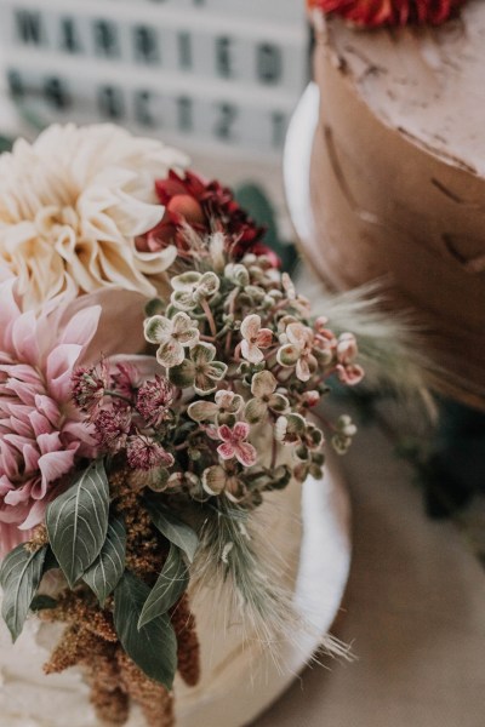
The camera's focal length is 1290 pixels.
foreground pick, the red flower on cake at 201,217 vs the green leaf at 80,522: The green leaf.
the pink blossom flower at 298,350 distance from the green leaf at 80,522: 12.3 cm.
farthest of the surface at 468,132 and the pink blossom flower at 298,350: The surface at 468,132.
